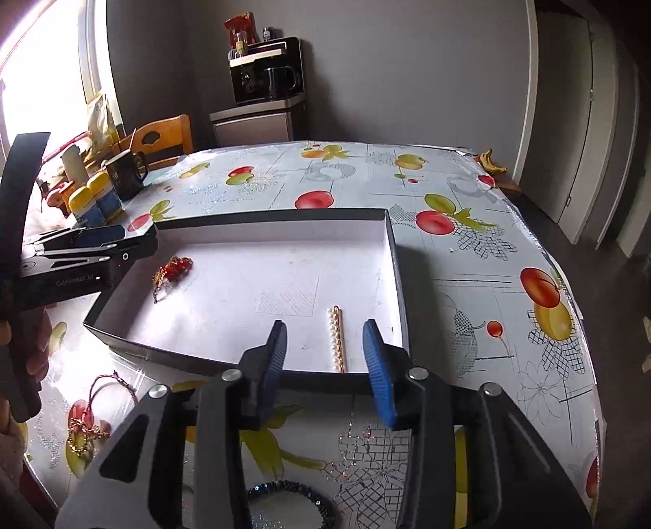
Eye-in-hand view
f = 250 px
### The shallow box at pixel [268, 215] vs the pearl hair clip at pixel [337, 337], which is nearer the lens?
Between the shallow box at pixel [268, 215] and the pearl hair clip at pixel [337, 337], the one that comes first in depth is the pearl hair clip.

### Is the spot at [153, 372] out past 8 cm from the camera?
yes

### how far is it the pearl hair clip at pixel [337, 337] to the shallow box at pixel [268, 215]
Straight-line distance, the pearl hair clip at pixel [337, 337] to the shallow box at pixel [268, 215]: 14.9 cm.

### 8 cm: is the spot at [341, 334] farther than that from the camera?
yes

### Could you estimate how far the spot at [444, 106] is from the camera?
The distance between the lens and the spot at [444, 106] is 101.6 cm.

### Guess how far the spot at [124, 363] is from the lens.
The range from the camera to the spot at [124, 363] is 17.3 cm.

